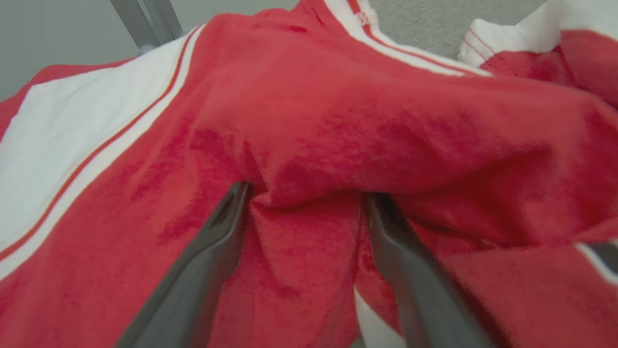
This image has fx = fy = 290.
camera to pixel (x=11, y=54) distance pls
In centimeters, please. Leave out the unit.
37

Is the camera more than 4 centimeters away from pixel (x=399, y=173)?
yes

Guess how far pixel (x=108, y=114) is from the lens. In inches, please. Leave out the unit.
5

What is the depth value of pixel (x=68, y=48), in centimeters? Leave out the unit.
40

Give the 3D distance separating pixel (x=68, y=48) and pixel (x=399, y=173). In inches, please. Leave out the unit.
21

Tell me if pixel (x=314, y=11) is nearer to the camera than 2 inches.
no

